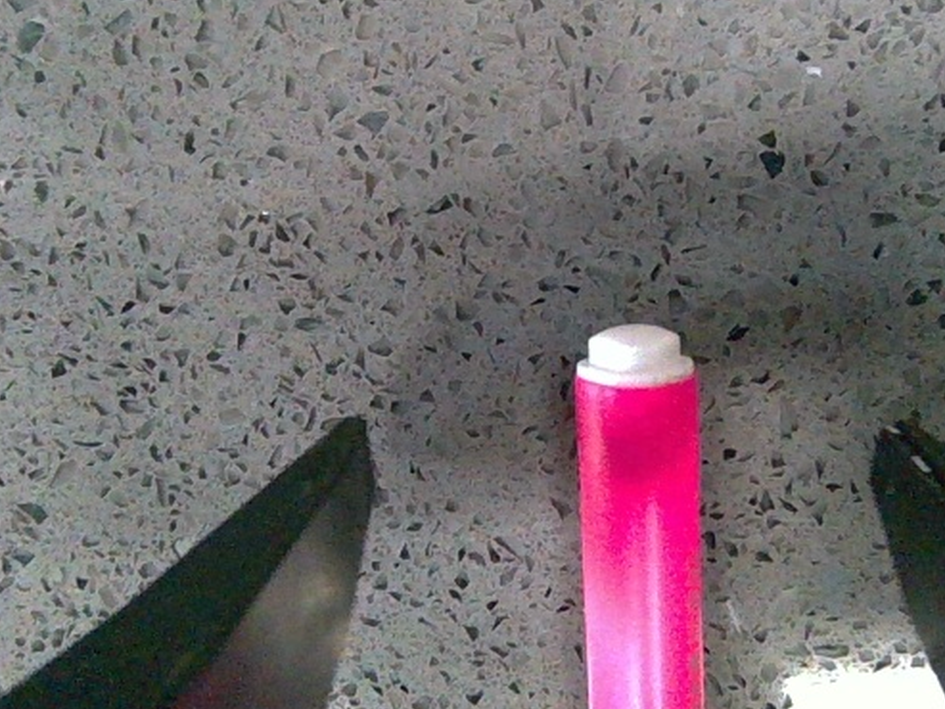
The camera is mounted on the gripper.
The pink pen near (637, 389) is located 13 mm from the end effector's fingertips.
